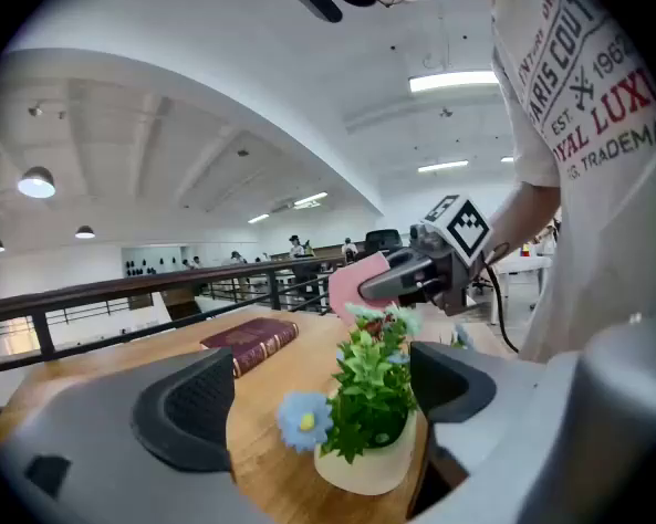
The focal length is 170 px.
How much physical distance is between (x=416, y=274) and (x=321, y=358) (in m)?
0.27

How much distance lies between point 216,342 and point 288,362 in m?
0.18

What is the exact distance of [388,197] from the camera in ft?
15.36

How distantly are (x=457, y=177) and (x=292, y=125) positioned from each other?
188.49 inches

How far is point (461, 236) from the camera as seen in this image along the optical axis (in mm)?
168

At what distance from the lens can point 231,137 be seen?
2385mm

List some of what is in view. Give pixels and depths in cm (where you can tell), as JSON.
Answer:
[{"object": "cream pot", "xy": [366, 467]}, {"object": "cloth", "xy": [354, 287], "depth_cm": 23.2}]

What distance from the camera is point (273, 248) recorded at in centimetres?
570.8

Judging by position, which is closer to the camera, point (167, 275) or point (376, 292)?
point (376, 292)

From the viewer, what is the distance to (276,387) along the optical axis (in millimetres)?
249

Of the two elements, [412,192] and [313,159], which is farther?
[412,192]

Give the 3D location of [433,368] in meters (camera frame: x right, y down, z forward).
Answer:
(0.057, 0.057, 0.073)

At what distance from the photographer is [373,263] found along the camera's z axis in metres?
0.23

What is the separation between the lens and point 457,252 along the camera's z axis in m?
0.17

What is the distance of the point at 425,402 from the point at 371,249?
1.35 metres

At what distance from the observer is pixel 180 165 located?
2.61 m

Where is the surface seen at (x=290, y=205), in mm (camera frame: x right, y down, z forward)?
(-1215, -1859, 5199)

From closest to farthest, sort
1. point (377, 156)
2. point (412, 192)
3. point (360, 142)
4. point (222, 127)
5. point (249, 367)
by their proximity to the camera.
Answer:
point (249, 367) → point (222, 127) → point (360, 142) → point (377, 156) → point (412, 192)
